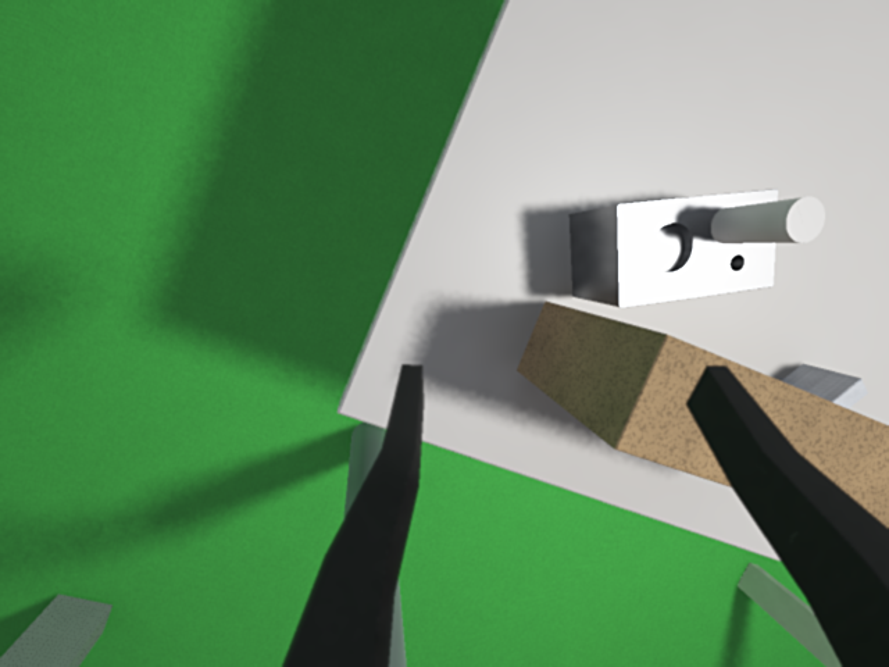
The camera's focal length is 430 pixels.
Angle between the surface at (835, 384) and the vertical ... 0°
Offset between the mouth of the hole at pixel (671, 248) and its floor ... 9 millimetres
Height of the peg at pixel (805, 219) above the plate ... 55 millimetres
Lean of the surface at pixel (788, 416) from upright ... 90°
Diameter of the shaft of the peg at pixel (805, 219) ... 25 millimetres
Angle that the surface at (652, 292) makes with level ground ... 0°
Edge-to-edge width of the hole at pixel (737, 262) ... 13 millimetres
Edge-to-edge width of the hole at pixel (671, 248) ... 34 millimetres
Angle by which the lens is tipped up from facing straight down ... 14°
